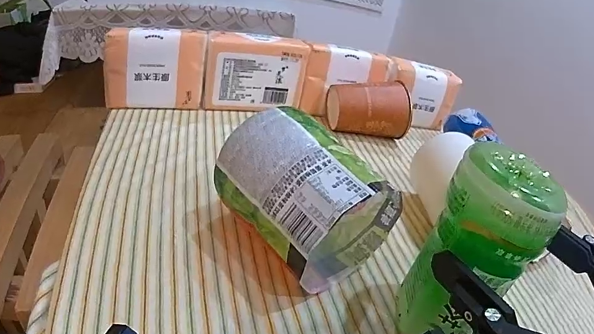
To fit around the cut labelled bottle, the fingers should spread 7.0 centimetres.
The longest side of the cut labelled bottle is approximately 12.2 centimetres.
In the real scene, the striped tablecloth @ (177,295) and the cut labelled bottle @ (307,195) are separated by 9.6 centimetres, point to point.
